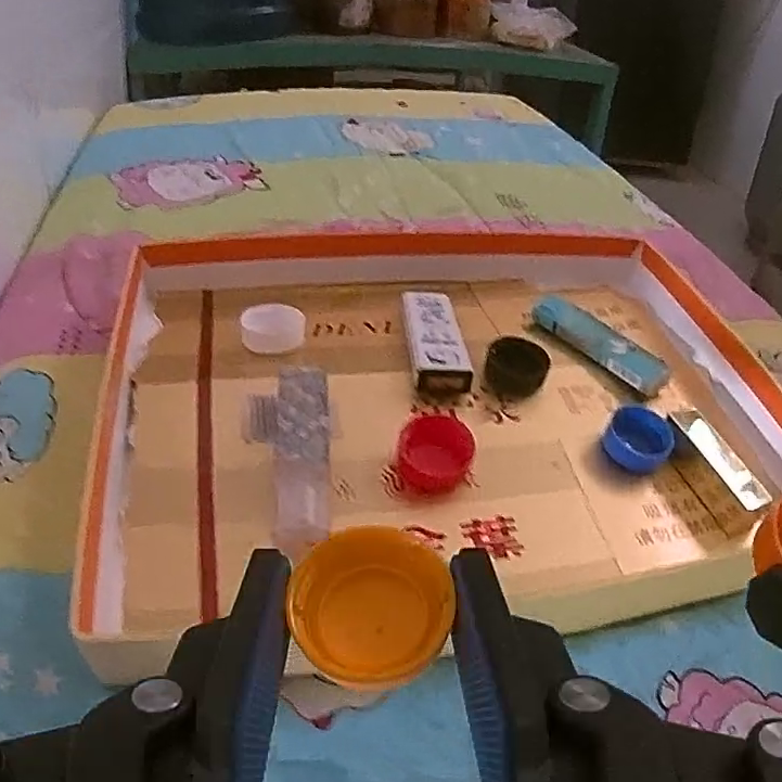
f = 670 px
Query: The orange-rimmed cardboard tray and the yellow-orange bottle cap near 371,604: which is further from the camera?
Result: The orange-rimmed cardboard tray.
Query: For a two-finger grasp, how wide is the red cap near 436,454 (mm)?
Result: Around 31 millimetres.
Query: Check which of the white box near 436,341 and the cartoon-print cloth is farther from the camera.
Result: The cartoon-print cloth.
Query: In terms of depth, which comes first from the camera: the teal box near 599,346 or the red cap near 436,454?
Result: The red cap.
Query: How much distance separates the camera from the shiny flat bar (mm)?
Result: Around 253 millimetres.
